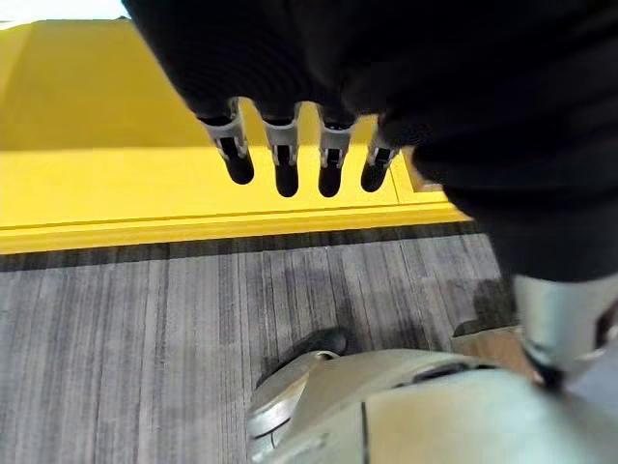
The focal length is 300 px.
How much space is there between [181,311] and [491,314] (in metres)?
0.623

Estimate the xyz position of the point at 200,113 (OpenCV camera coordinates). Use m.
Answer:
(-0.036, -0.042, 0.094)

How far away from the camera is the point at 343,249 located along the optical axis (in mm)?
662

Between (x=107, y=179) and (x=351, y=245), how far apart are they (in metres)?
0.458

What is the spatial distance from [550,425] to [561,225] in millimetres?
91

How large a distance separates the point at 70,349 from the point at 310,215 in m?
0.514

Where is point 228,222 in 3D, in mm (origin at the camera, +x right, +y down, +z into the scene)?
(-135, -40, 461)

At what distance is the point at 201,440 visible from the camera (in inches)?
20.06

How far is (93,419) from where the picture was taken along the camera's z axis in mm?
518

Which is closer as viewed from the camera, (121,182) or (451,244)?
(121,182)

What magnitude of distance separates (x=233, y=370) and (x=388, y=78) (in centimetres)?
58.9

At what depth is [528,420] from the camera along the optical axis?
0.377 ft

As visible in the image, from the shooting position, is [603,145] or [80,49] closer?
[603,145]

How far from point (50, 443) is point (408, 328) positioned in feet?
2.162

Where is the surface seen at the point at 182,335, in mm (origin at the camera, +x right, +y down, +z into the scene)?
(-258, 167, 582)

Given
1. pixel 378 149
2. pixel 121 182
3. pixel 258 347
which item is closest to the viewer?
pixel 378 149

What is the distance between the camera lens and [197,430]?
0.516 m

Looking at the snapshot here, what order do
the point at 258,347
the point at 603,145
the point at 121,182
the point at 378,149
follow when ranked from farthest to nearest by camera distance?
the point at 258,347
the point at 121,182
the point at 378,149
the point at 603,145

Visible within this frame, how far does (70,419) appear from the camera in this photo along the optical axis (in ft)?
1.691

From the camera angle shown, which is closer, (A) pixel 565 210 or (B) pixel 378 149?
(A) pixel 565 210

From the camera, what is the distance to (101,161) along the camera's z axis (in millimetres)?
477

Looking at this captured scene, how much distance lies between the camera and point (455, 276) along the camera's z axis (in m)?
0.646

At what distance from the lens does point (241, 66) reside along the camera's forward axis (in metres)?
0.069
